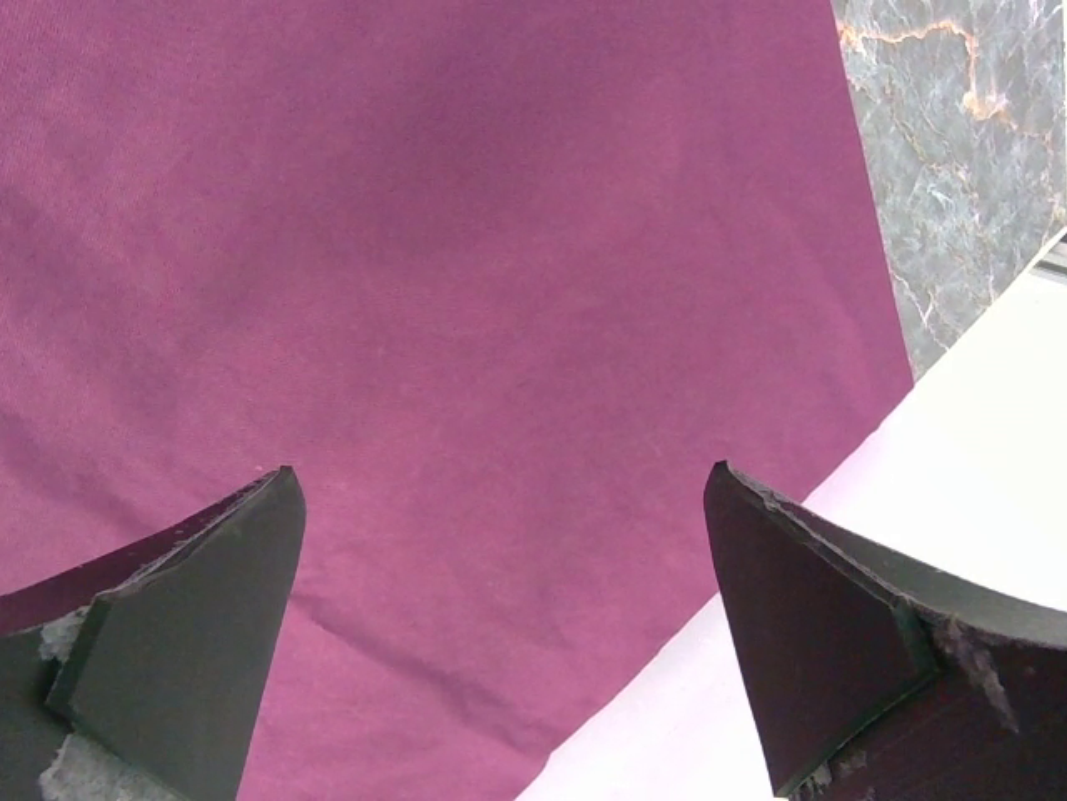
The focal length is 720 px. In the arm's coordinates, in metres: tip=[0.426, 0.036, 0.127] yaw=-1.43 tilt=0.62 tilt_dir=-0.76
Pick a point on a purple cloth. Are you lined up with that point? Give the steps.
Purple cloth: pixel (432, 249)
Spot straight below the gripper: (336, 306)
Offset right in the image ~ 0.034 m
Offset up in the image ~ 0.014 m
Image right, in the arm's axes = (cos(yaw), sin(yaw)) = (cos(-1.43), sin(-1.43)) = (0.140, -0.990)
Image up, in the arm's axes = (-sin(yaw), cos(yaw)) = (0.990, 0.140)
Move = offset right * image right + offset up * image up = 0.034 * (0.140, -0.990) + 0.014 * (0.990, 0.140) = (0.019, -0.032) m
Target = tip + move = (0.426, 0.036) + (0.019, -0.032) = (0.445, 0.004) m
Length of the move = sqrt(0.019**2 + (-0.032)**2) = 0.037 m
Lined up (within 0.02 m)? 0.037 >= 0.02, so no
